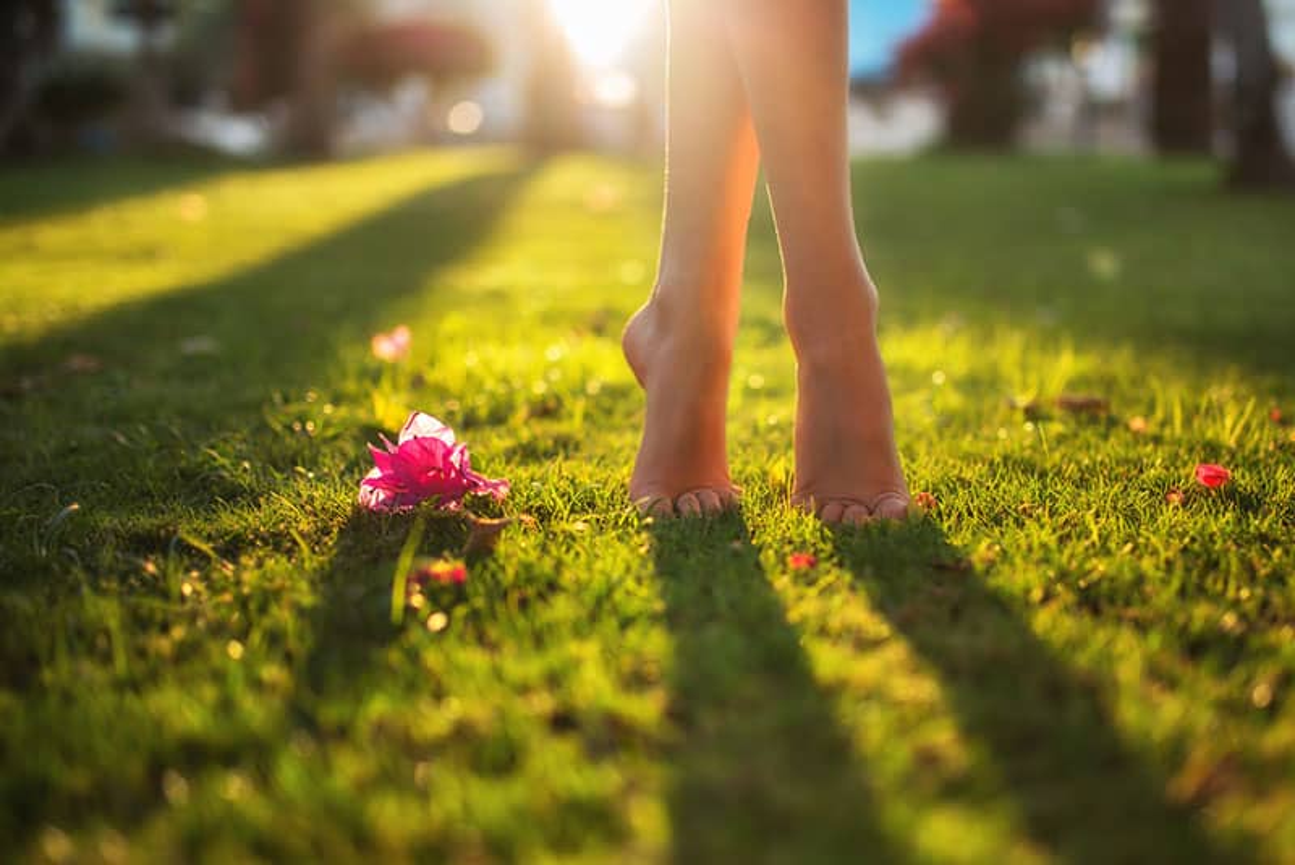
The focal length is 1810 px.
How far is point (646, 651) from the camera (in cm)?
114.4
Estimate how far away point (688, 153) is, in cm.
143.0
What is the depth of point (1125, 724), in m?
1.055
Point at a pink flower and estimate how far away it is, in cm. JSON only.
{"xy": [423, 470], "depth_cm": 137.3}
